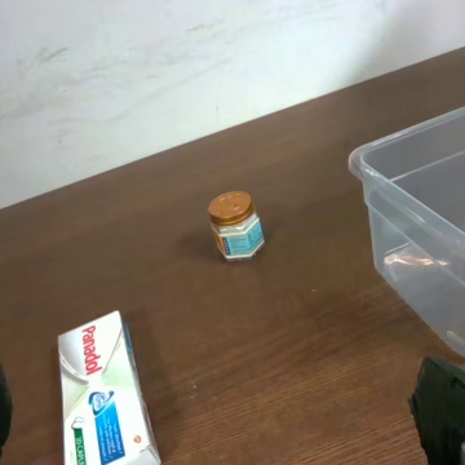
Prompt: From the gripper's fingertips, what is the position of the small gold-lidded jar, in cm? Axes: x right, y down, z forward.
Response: (1.7, -4.0, 26.6)

